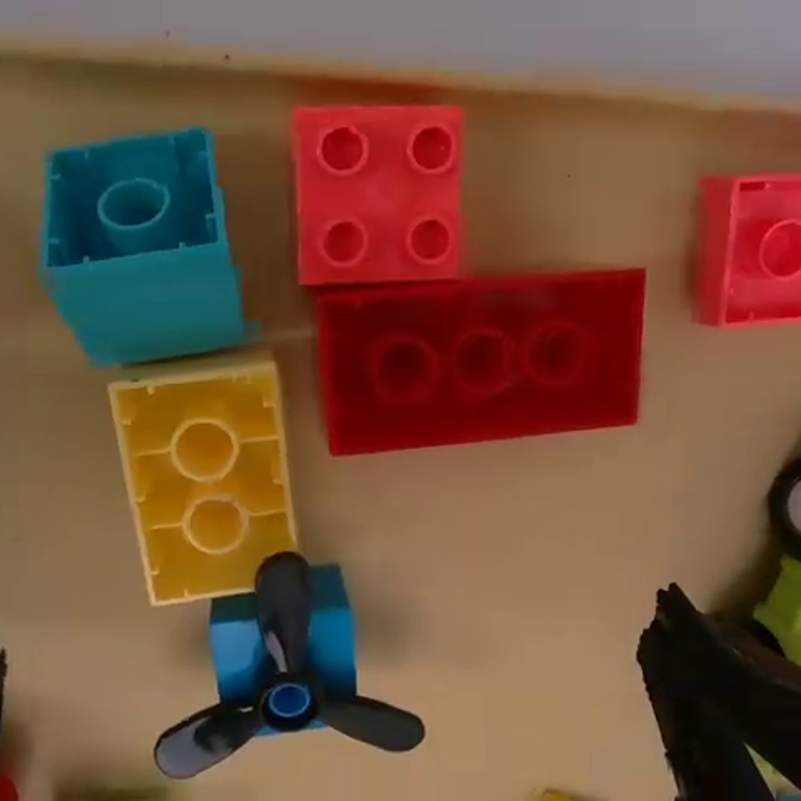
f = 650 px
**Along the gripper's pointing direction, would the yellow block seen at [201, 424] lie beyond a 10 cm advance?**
No.

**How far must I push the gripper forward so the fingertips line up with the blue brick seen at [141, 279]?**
4.3 cm.

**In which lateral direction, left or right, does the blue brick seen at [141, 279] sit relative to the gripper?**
Left.

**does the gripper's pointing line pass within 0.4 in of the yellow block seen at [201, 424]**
No.

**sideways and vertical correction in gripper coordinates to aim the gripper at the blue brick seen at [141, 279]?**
3.0 cm left / 4.2 cm up.

